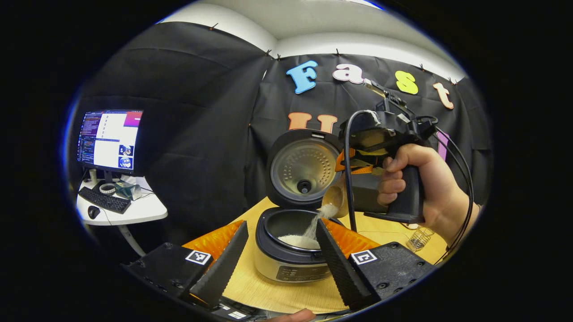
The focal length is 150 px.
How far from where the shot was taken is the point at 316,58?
0.860 m

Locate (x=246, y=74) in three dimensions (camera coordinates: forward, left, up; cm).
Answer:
(86.5, 29.3, 76.7)

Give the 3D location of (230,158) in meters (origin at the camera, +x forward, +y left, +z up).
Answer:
(0.919, 0.373, 0.028)

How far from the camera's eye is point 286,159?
35.5 centimetres

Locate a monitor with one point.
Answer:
(109, 141)

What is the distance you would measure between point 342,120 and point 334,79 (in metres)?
0.373

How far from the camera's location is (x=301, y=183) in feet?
1.240

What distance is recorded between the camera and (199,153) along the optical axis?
749 mm

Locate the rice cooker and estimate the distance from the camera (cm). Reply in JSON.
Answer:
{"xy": [288, 264], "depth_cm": 16.8}

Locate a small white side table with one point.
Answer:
[142,210]

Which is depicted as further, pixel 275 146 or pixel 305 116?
pixel 305 116

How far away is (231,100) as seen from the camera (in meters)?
0.836

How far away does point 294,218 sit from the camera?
0.353 metres

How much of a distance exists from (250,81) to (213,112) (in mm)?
422

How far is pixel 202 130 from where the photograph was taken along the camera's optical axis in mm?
734

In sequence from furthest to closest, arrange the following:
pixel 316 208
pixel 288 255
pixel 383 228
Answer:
1. pixel 383 228
2. pixel 316 208
3. pixel 288 255

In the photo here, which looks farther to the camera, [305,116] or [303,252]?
[305,116]

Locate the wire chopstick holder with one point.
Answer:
(418, 239)

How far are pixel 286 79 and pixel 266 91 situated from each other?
0.204 meters

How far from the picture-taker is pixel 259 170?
1.001 meters

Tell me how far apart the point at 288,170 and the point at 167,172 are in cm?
71.7
